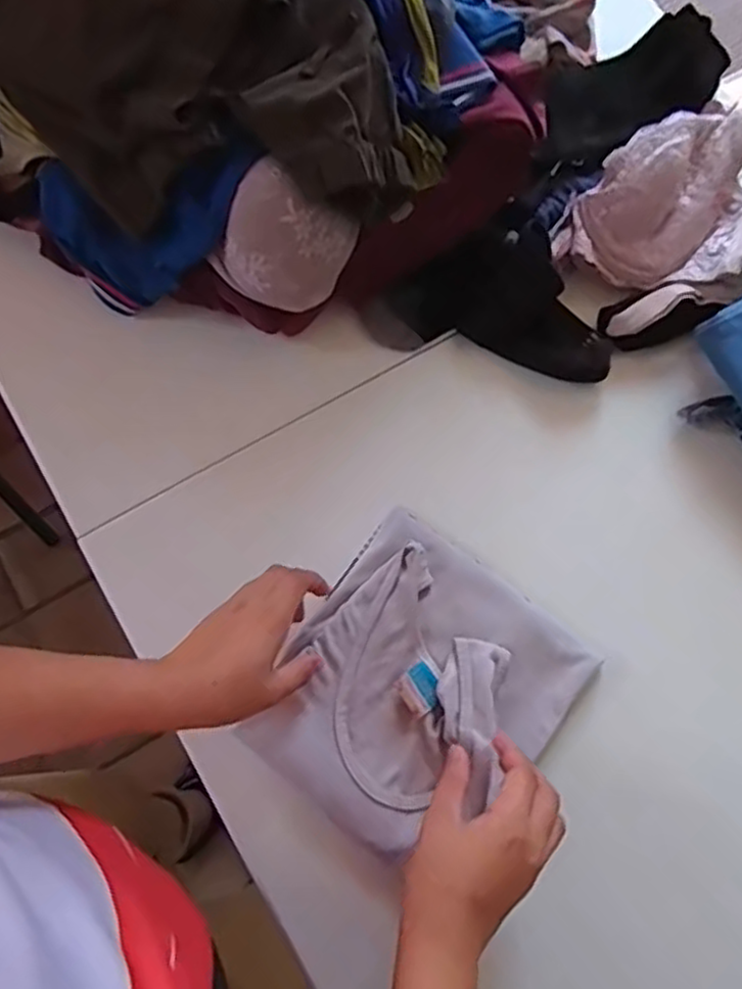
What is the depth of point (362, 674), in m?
0.529
